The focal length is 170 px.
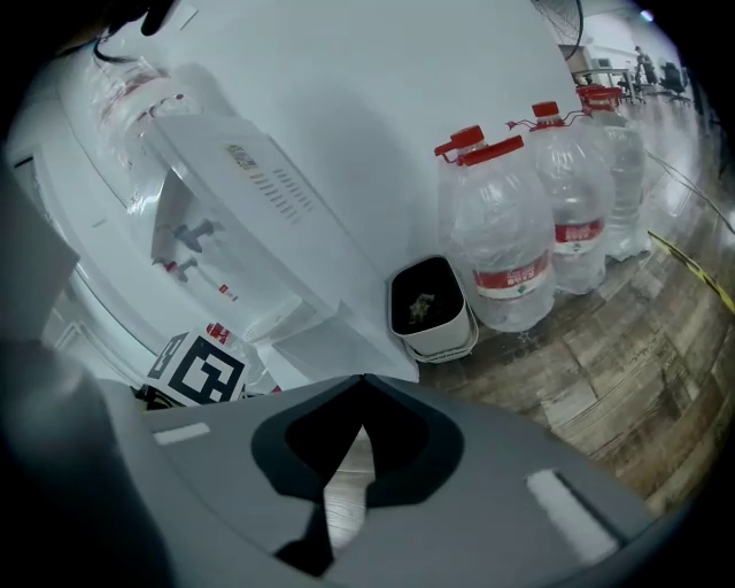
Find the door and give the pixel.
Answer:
(350, 345)

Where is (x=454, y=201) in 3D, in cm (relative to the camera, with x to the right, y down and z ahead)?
(16.6, -16.6, 28.7)

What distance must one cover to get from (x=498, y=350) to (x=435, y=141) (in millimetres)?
589

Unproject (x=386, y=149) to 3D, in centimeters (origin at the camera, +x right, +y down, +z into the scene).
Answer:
(5.2, -35.5, 37.0)

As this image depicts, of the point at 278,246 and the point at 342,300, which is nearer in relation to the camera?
the point at 278,246

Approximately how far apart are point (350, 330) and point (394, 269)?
0.29 meters

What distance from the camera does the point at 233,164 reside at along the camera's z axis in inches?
8.03

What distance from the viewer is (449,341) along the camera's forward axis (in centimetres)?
40.6

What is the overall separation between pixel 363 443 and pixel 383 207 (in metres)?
0.74

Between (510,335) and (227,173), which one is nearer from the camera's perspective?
(227,173)

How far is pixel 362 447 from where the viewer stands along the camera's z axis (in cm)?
44.9

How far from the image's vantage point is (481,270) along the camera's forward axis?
0.34 m

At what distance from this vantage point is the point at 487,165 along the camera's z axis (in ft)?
0.75

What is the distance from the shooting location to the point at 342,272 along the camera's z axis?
37.4 cm

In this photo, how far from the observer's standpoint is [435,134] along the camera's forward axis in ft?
1.09

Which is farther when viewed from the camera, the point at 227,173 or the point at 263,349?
the point at 263,349

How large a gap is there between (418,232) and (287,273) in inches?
16.15

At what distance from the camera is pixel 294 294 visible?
29.4 cm
